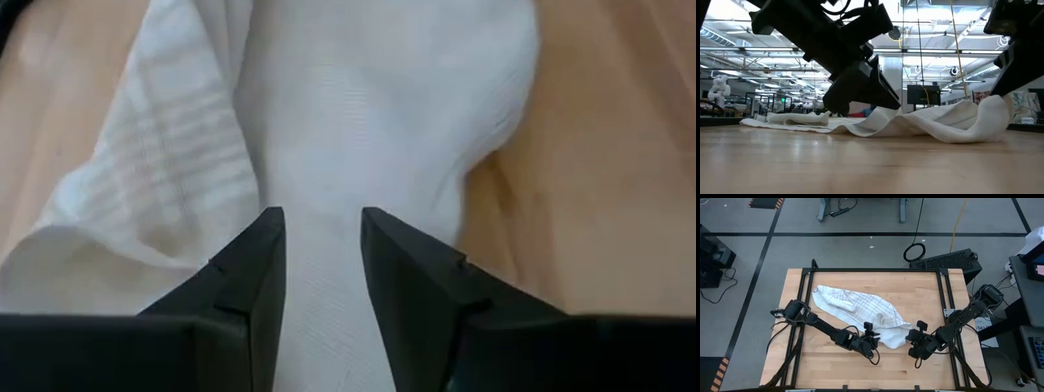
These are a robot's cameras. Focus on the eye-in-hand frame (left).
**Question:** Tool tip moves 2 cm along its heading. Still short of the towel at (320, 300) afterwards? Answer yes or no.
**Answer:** yes

